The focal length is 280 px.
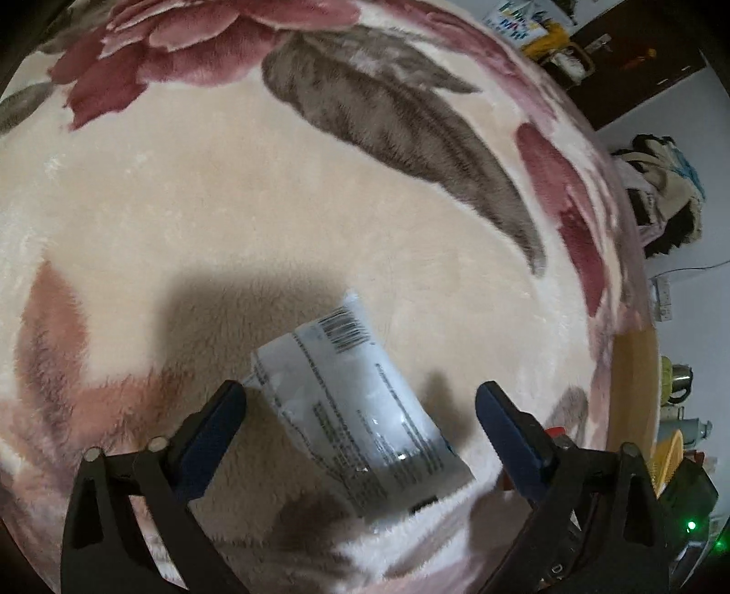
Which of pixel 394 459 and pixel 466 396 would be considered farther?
pixel 466 396

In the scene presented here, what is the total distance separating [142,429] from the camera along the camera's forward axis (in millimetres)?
87

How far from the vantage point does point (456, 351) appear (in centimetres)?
14.4

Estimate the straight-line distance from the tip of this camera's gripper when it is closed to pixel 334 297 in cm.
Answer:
4.2

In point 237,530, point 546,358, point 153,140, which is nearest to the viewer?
point 237,530

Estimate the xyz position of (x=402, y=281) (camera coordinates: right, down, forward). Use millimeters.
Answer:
(20, -13, 148)

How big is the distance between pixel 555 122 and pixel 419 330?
487mm

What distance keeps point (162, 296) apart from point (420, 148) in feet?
0.613

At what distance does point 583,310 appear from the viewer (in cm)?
20.1

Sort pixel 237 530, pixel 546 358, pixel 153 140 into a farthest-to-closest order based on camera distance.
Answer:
pixel 546 358, pixel 153 140, pixel 237 530

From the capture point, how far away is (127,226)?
0.348 feet

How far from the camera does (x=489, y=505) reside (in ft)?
0.453

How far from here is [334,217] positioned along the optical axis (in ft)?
0.485

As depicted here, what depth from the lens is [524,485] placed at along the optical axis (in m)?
0.063

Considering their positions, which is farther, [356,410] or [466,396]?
[466,396]

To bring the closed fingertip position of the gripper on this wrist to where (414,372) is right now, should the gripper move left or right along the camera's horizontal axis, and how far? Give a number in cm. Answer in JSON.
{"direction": "right", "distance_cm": 2.5}

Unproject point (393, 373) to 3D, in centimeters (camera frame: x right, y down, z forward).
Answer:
(1.1, 2.7, 11.0)

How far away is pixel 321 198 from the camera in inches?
5.86

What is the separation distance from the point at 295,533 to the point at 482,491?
113 millimetres

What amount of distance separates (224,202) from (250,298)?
56 mm

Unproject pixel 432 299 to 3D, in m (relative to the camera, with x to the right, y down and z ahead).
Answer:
(0.037, -0.003, 0.149)

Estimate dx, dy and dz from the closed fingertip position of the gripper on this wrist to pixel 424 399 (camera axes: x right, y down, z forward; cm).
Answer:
(3.0, 1.1, 0.1)

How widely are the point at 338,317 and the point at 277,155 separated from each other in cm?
10.9

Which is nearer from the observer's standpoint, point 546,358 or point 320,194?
point 320,194

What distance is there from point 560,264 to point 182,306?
0.264 meters

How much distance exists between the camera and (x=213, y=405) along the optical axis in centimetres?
8.4

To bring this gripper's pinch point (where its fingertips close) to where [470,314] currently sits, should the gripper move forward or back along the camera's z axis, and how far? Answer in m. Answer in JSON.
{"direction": "forward", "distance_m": 0.023}
